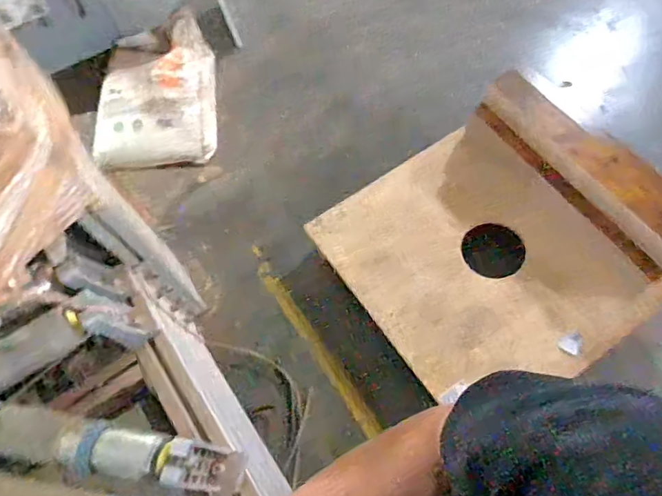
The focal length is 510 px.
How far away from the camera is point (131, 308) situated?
751mm

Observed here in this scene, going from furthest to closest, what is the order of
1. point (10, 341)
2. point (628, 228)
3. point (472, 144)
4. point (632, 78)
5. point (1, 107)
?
1. point (632, 78)
2. point (472, 144)
3. point (628, 228)
4. point (10, 341)
5. point (1, 107)

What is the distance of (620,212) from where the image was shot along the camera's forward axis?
134.5 centimetres

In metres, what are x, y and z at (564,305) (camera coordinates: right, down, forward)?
(0.704, 0.173, 1.442)

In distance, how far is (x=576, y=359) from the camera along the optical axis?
1.313m

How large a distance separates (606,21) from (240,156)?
5.212 feet

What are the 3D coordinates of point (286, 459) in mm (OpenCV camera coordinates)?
(-113, 580, 1425)

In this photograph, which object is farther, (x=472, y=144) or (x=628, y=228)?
(x=472, y=144)

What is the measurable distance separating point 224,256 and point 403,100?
2.735ft

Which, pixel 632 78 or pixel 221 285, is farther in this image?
pixel 632 78

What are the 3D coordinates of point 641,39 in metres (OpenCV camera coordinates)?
(1.193, -0.799, 1.799)

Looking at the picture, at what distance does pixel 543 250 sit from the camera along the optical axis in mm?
1450

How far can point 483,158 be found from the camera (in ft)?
5.192

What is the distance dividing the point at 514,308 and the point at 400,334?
1.157 ft

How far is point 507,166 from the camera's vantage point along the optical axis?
1.530 meters

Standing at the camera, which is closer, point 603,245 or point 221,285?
point 603,245

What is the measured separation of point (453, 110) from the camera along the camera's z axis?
1680 millimetres

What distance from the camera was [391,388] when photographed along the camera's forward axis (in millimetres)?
1427

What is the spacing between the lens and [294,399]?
1478 millimetres

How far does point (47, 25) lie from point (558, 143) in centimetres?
171.5

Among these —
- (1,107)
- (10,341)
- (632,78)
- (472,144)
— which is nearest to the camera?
(1,107)

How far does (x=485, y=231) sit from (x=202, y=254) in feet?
3.007

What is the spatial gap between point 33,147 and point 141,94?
138.6 cm
